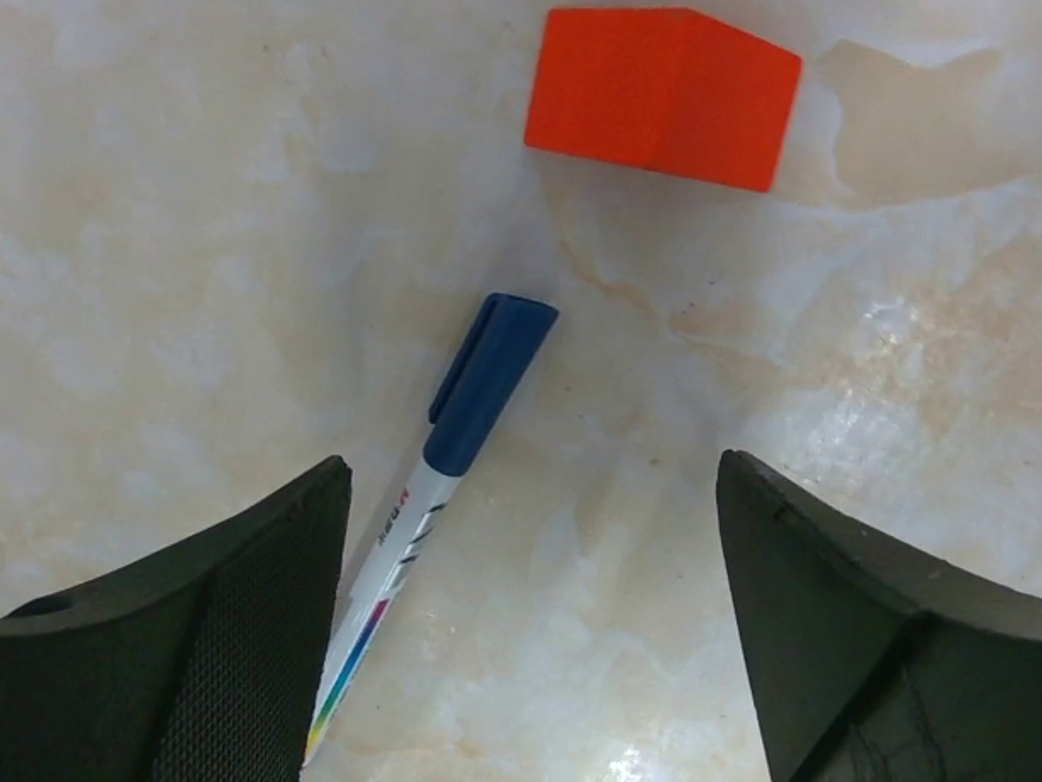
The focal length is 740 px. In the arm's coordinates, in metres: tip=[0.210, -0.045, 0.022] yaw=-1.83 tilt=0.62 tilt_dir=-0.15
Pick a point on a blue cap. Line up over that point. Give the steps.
Blue cap: at (513, 323)
Going straight down, the gripper lands at: (542, 449)
Error right in the image ≈ -0.005 m
Error up in the image ≈ 0.030 m
Image right, in the arm's axes = (cos(yaw), sin(yaw)) = (cos(-1.83), sin(-1.83)) = (-0.256, -0.967)
Image up, in the arm's axes = (-sin(yaw), cos(yaw)) = (0.967, -0.256)
Move = error right · image right + error up · image up = -0.005 · (-0.256, -0.967) + 0.030 · (0.967, -0.256) = (0.030, -0.003) m
Target = tip + move = (0.210, -0.045) + (0.030, -0.003) = (0.240, -0.048) m
Length of the move = √(0.030² + (-0.003)²) = 0.030 m
Lined up before moving (within 0.02 m)? 0.030 ≥ 0.02, so no
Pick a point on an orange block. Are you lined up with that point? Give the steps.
Orange block: at (662, 94)
Going straight down, the gripper lands at: (542, 449)
Error right in the image ≈ 0.021 m
Error up in the image ≈ 0.070 m
Image right, in the arm's axes = (cos(yaw), sin(yaw)) = (cos(-1.83), sin(-1.83)) = (-0.256, -0.967)
Image up, in the arm's axes = (-sin(yaw), cos(yaw)) = (0.967, -0.256)
Move = error right · image right + error up · image up = 0.021 · (-0.256, -0.967) + 0.070 · (0.967, -0.256) = (0.062, -0.038) m
Target = tip + move = (0.210, -0.045) + (0.062, -0.038) = (0.272, -0.083) m
Length of the move = √(0.062² + (-0.038)²) = 0.073 m
Lined up (within 0.02 m)? 0.073 ≥ 0.02, so no
